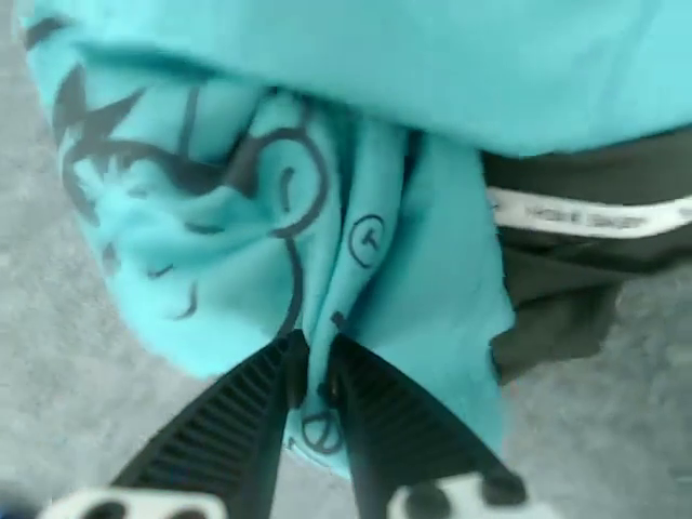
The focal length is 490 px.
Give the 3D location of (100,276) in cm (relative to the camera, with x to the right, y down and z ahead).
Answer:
(-9.7, 0.6, 19.4)

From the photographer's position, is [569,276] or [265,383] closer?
[265,383]

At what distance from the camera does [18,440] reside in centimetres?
21.9

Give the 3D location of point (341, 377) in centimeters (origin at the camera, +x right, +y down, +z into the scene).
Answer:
(-0.1, 2.8, 11.5)

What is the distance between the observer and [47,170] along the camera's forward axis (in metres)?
0.188

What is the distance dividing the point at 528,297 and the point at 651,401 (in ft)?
0.194

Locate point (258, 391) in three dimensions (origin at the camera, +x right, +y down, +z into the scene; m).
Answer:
(-0.018, 0.028, 0.106)

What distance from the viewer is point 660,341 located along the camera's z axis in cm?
16.6

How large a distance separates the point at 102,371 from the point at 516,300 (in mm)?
166

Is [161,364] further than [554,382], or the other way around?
[161,364]

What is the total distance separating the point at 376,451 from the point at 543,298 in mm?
101

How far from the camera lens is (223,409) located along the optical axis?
0.099 metres

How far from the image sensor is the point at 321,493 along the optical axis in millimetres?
200

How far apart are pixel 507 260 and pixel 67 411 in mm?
191

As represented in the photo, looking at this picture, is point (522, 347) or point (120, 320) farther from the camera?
point (120, 320)

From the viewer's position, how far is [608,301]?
0.164 meters

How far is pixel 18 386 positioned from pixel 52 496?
55 mm

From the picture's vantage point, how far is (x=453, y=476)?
82 mm

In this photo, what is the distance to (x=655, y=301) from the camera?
0.163 meters

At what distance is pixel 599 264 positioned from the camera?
6.18 inches

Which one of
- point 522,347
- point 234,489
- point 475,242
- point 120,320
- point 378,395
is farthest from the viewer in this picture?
point 120,320

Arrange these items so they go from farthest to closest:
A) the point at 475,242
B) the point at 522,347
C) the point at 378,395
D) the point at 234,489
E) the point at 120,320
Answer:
1. the point at 120,320
2. the point at 522,347
3. the point at 475,242
4. the point at 378,395
5. the point at 234,489

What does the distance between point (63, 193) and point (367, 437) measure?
16.0 cm
